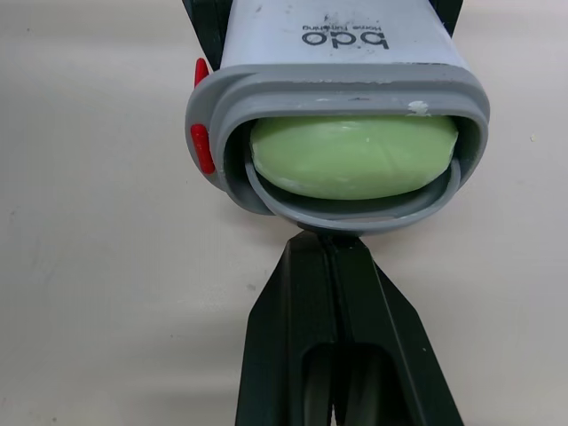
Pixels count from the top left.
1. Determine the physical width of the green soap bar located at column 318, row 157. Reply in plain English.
The green soap bar located at column 318, row 157 has a width of 0.7in.
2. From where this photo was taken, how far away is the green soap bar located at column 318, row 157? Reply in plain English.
The distance from the camera to the green soap bar located at column 318, row 157 is 2.9in.
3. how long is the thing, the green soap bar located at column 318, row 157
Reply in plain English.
At full length, the green soap bar located at column 318, row 157 measures close to 1.7in.
